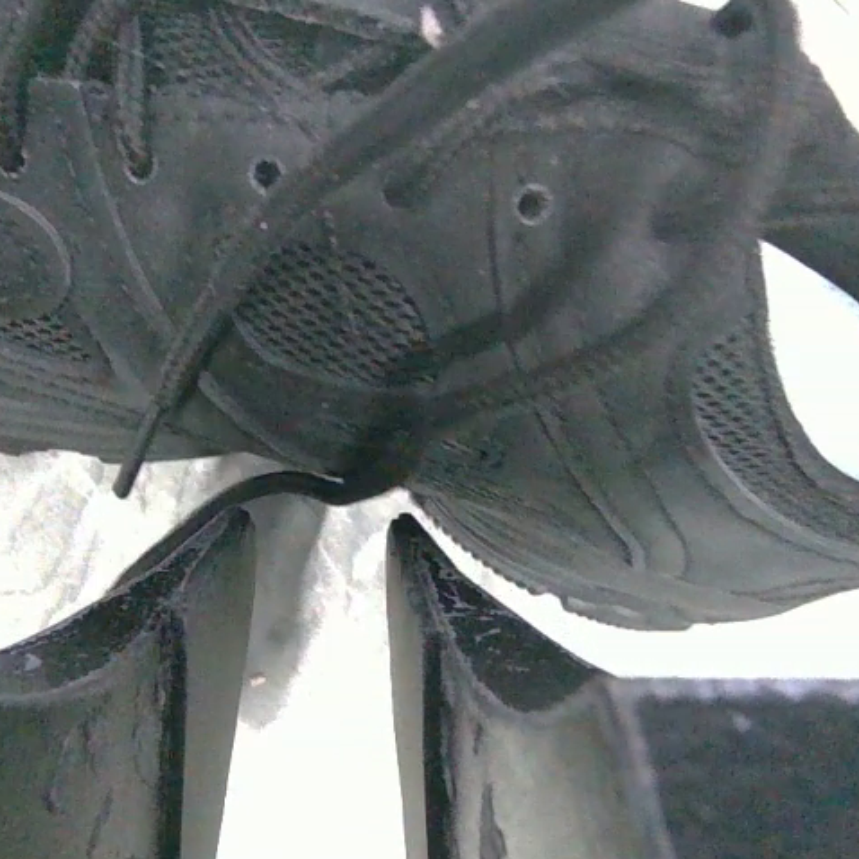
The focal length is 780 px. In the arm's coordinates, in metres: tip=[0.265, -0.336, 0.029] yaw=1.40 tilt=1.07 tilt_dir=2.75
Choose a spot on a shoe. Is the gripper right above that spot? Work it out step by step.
Shoe: at (345, 238)
Going straight down, the gripper lands at: (285, 529)
Offset right in the picture ≈ -0.020 m, ignoring height (the point only appears right of the landing spot because of the viewpoint)
Offset up in the picture ≈ 0.031 m
Picture right, in the arm's axes = (cos(yaw), sin(yaw)) = (cos(1.40), sin(1.40)) = (0.170, 0.985)
Picture up, in the arm's axes = (-sin(yaw), cos(yaw)) = (-0.985, 0.170)
Move = offset right · picture right + offset up · picture up = -0.020 · (0.170, 0.985) + 0.031 · (-0.985, 0.170) = (-0.034, -0.014) m
Target = tip + move = (0.265, -0.336) + (-0.034, -0.014) = (0.231, -0.350) m
Distance to move = √((-0.034)² + (-0.014)²) = 0.037 m
Lined up (within 0.02 m)? 0.037 ≥ 0.02, so no
